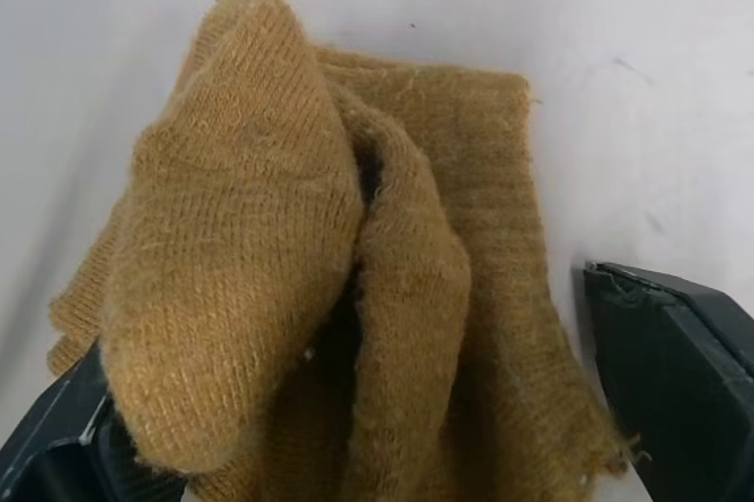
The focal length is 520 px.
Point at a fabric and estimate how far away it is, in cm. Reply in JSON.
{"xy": [308, 288], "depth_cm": 6.7}
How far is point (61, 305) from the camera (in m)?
0.096
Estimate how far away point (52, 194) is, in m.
0.124
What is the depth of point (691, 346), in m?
0.067
